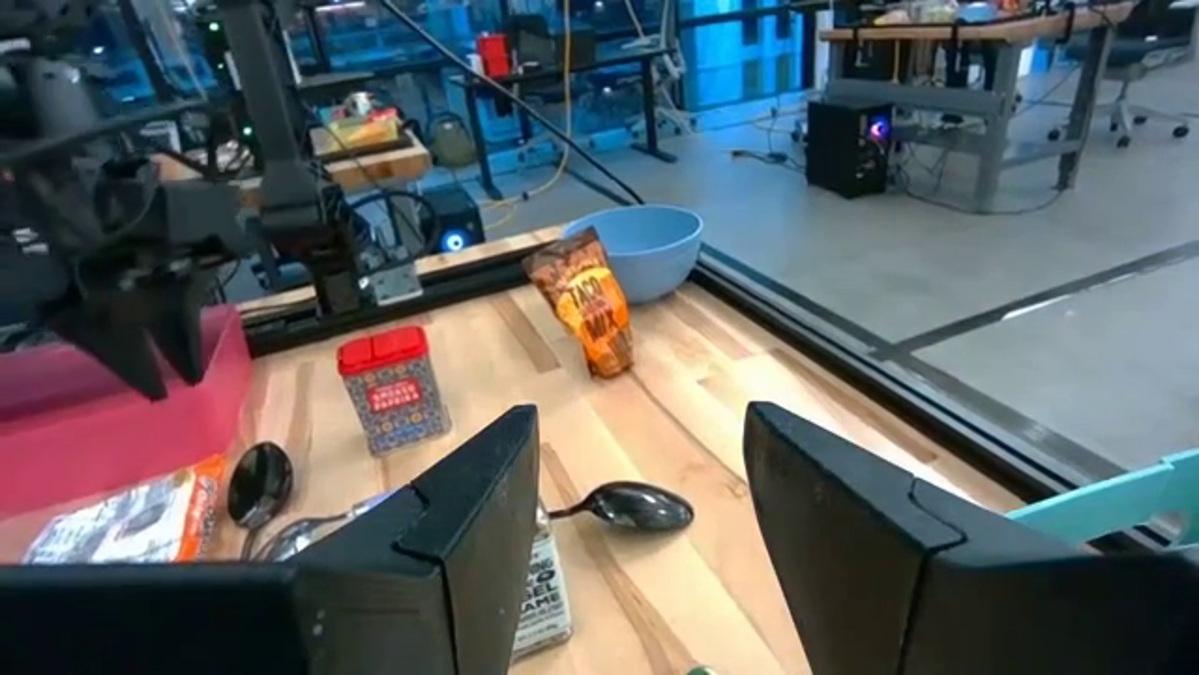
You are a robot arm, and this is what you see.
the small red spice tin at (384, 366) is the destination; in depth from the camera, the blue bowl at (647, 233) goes closer
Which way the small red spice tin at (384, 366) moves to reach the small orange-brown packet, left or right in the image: right.
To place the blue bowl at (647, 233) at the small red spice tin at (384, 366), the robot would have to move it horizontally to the left in the image.
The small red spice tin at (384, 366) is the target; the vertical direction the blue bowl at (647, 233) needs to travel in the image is down.
